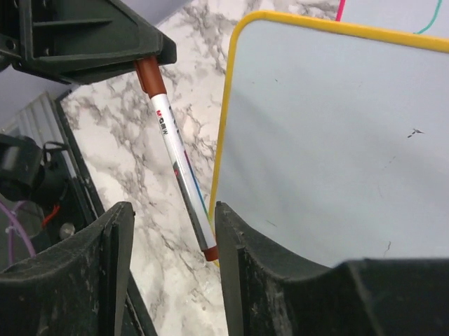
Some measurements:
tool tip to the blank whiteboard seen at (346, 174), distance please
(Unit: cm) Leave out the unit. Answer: 13.9
